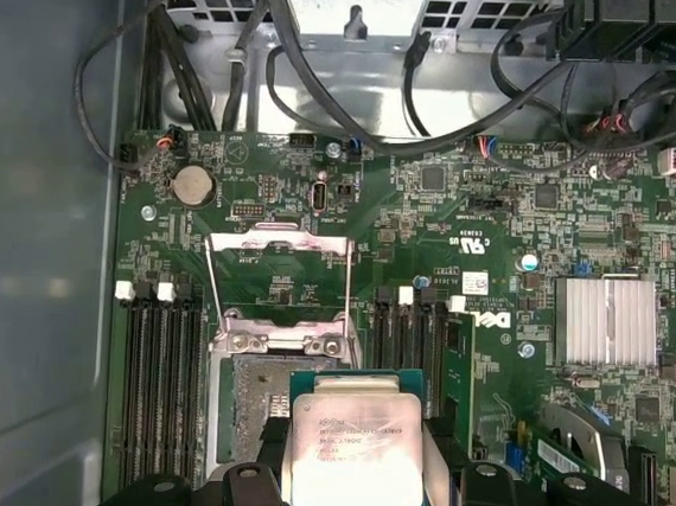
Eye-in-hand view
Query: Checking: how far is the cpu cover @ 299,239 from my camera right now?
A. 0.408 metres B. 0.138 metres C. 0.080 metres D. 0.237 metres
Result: D
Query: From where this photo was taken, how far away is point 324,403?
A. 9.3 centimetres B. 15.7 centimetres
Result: B
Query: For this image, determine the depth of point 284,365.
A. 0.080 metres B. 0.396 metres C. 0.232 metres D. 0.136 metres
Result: C
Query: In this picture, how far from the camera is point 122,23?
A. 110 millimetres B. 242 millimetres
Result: B
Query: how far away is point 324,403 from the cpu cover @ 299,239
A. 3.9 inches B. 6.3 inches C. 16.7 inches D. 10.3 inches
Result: A
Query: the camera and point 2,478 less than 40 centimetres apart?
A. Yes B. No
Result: A
